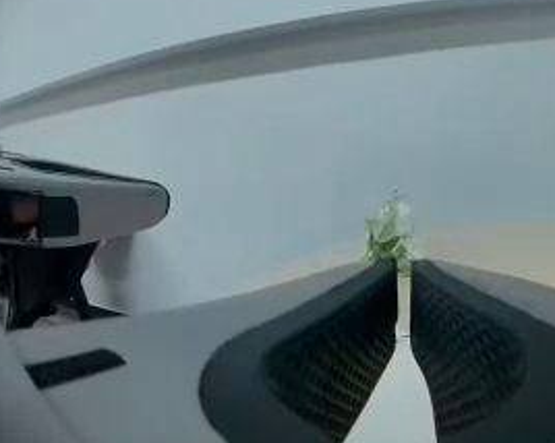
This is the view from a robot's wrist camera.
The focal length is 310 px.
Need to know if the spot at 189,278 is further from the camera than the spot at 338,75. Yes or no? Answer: Yes.
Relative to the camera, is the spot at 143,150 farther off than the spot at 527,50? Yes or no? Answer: Yes.
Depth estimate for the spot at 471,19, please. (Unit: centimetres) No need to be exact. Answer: 89 centimetres.
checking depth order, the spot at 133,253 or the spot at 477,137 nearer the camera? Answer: The spot at 477,137.
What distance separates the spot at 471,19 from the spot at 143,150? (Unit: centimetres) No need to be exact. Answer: 175 centimetres.
